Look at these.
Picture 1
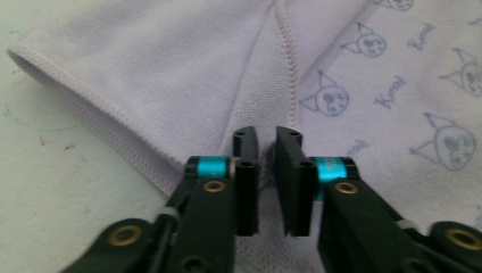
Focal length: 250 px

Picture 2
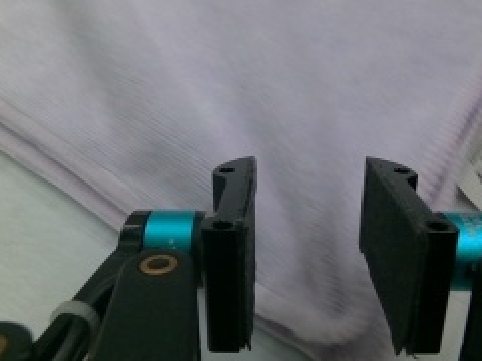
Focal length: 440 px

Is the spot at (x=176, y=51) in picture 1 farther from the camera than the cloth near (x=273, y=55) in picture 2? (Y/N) N
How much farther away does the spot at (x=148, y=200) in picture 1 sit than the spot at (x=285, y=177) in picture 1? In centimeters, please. 2.4 cm
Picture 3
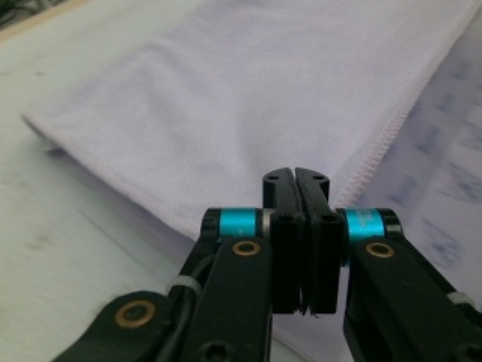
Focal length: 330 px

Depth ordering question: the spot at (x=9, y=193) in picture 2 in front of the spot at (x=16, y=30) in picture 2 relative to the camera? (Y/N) Y
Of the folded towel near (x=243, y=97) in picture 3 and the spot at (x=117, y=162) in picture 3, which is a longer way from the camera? the folded towel near (x=243, y=97) in picture 3
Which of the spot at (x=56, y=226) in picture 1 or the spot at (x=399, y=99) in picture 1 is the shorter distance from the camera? the spot at (x=56, y=226) in picture 1
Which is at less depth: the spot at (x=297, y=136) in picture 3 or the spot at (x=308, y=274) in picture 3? the spot at (x=308, y=274) in picture 3
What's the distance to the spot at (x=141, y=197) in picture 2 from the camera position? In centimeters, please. 13.8 cm
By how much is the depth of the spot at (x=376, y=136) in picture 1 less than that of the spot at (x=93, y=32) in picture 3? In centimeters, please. 25.3 cm
